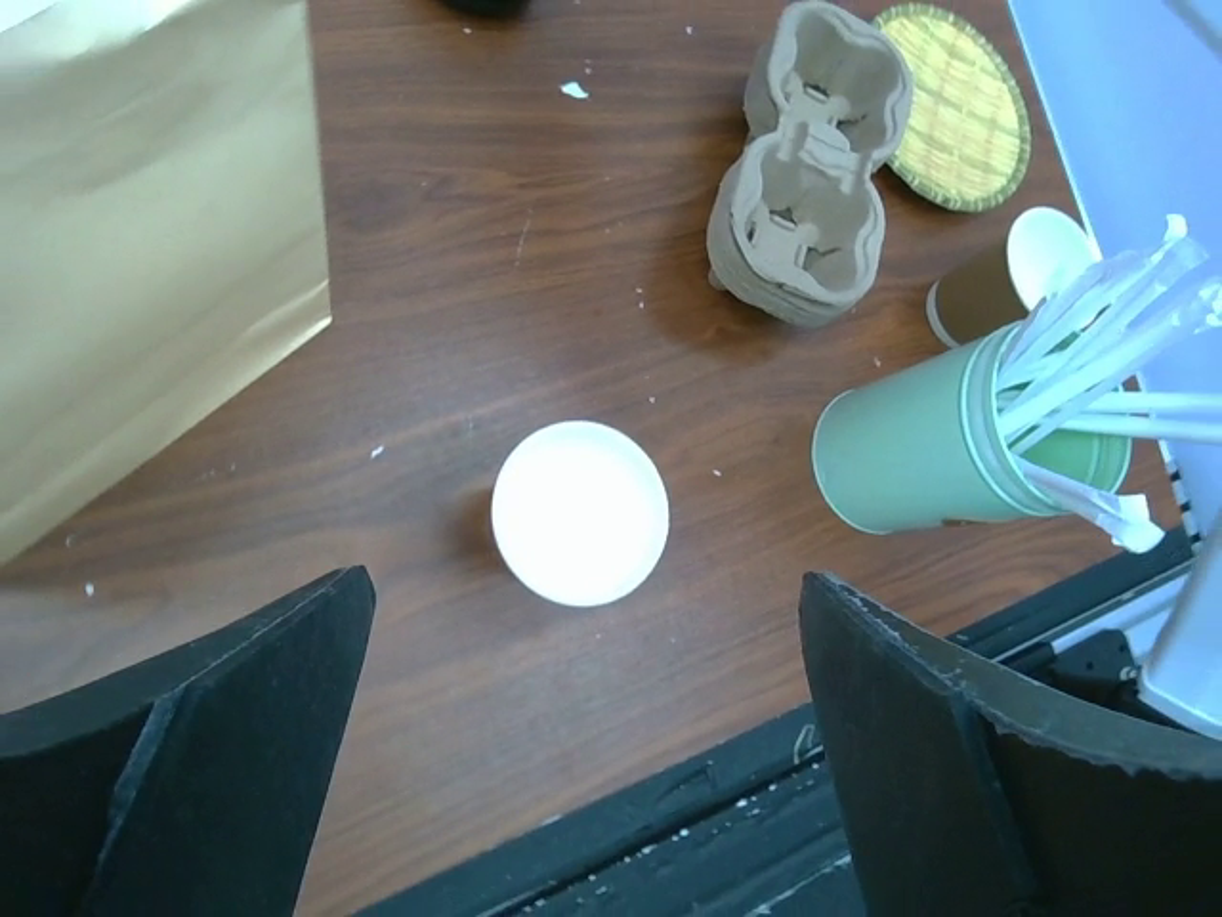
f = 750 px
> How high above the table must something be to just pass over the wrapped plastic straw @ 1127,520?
Its top is 8.6 inches up.
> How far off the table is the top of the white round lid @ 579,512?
Its top is 3.7 inches up.
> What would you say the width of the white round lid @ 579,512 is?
I'd estimate 3.5 inches.
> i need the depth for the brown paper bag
I'd say 9.4 inches.
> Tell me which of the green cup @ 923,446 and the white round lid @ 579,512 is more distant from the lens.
The green cup, I'd say.
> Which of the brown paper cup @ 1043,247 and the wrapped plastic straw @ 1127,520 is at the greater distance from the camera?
The brown paper cup is the more distant one.
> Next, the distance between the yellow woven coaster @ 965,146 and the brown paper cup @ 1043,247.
Close to 6.3 inches.
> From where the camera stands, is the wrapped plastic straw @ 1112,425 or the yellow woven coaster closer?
The wrapped plastic straw, I think.
